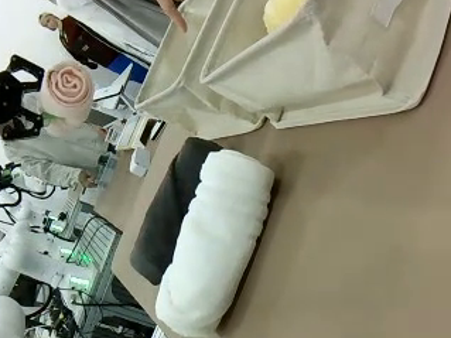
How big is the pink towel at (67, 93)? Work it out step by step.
Real size ≈ 8.2 cm
Opposite edges: (61, 117), (75, 62)
Size in the image = √((75 − 61)² + (117 − 62)²) = 57 px
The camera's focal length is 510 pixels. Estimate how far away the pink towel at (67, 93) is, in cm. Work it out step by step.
Depth = focal length × real size ÷ size in the image = 510 × 8.2 ÷ 57 = 73.4 cm
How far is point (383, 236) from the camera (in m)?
0.392
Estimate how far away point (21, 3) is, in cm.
494.2
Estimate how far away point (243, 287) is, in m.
0.568
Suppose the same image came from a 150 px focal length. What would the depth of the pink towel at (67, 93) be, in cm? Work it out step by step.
Depth = focal length × real size ÷ size in the image = 150 × 8.2 ÷ 57 = 21.6 cm
